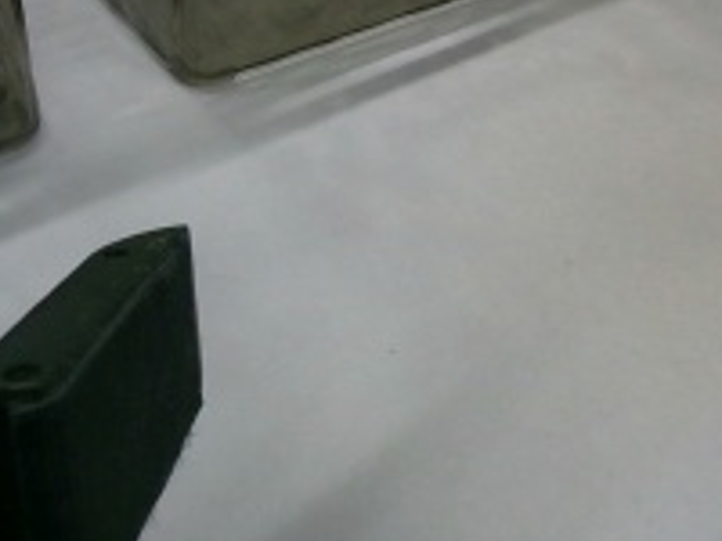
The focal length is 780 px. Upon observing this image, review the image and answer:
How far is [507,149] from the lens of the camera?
0.218 metres

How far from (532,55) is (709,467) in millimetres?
142

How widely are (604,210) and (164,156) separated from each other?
0.117m

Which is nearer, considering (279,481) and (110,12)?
(279,481)

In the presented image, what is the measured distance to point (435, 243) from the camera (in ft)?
0.628

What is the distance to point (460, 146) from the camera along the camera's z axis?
21.6 centimetres

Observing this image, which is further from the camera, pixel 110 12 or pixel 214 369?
pixel 110 12

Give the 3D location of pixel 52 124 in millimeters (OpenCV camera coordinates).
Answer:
(-76, -37, 197)

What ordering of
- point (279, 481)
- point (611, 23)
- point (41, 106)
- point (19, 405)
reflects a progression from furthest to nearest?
point (611, 23) → point (41, 106) → point (279, 481) → point (19, 405)

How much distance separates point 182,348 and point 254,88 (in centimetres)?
13.8

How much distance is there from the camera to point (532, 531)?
0.150 m

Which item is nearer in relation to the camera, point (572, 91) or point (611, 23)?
point (572, 91)

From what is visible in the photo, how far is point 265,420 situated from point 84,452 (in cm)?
8.7

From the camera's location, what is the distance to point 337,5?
22.0cm

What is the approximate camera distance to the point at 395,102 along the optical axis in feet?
0.731

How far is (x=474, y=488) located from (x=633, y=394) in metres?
0.045

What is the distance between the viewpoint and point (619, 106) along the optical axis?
240 mm

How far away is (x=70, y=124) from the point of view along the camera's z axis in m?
0.198

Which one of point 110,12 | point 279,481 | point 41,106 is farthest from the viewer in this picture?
point 110,12

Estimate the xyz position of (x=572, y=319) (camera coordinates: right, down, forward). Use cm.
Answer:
(5.0, 1.1, 18.4)

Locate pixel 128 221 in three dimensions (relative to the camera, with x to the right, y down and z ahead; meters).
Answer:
(-0.053, -0.011, 0.182)

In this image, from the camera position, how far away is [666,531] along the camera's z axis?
0.154 metres

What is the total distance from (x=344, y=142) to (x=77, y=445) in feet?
0.491
